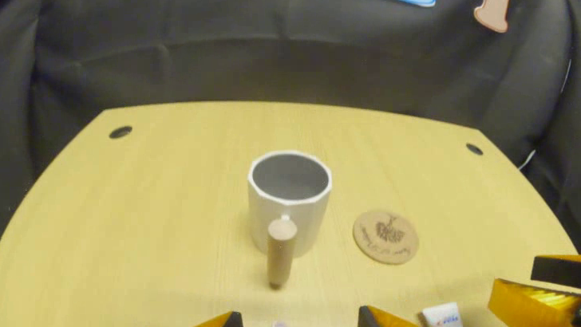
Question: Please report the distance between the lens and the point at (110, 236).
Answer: Approximately 26.6 centimeters.

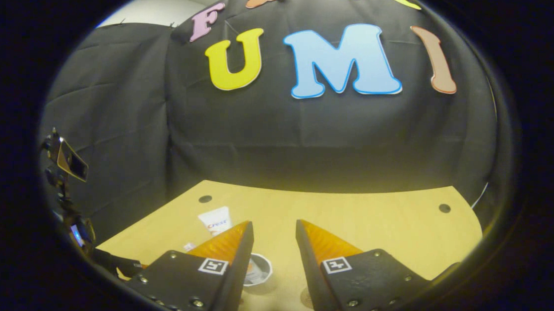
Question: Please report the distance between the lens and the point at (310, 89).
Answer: Approximately 46.4 centimeters.

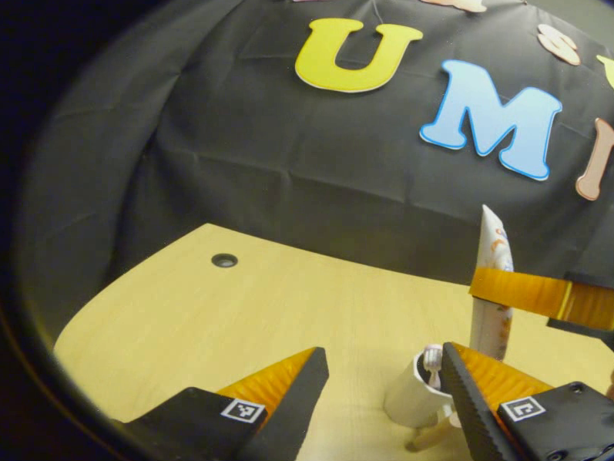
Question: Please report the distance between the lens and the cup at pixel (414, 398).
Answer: Approximately 17.1 centimeters.

